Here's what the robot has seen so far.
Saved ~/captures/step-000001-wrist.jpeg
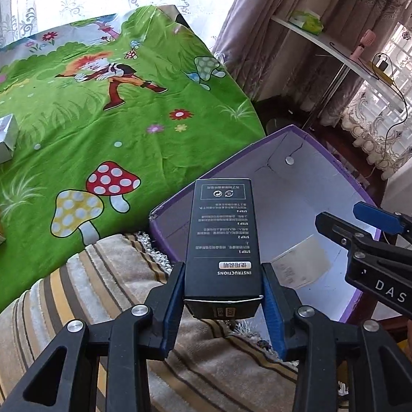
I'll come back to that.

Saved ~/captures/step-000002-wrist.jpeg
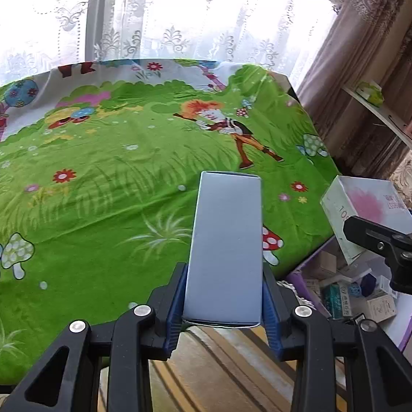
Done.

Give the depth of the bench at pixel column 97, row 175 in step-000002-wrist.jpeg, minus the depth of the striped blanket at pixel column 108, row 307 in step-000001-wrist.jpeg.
18.0 centimeters
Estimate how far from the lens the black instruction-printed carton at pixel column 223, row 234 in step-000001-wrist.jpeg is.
Approximately 11.9 centimeters
